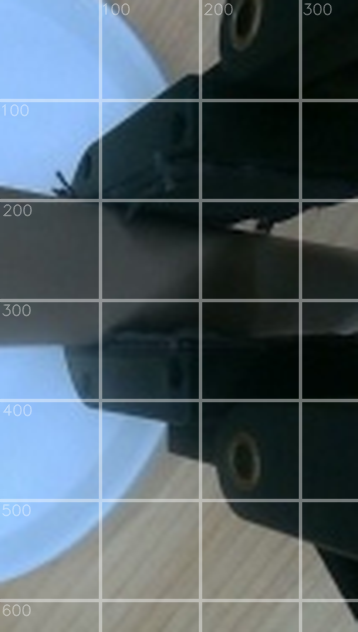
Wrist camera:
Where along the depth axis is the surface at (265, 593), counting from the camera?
20.1 cm
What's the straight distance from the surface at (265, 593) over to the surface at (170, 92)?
16.0 cm
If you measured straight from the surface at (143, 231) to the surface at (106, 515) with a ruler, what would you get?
13.7 cm
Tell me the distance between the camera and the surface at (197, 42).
21.7 cm
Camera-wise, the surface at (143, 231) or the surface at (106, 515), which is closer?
the surface at (143, 231)
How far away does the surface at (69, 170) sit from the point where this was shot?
21.9 cm
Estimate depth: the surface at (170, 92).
7.9 cm
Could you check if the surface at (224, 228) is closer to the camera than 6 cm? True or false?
false
